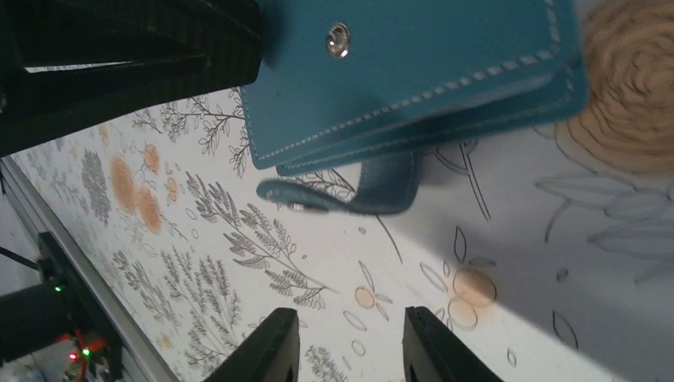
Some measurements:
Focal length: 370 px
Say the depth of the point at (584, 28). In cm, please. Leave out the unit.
7.6
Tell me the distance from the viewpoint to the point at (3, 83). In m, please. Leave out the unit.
0.091
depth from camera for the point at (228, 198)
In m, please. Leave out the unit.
0.178
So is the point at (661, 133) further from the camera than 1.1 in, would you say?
yes
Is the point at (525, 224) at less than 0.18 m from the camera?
yes
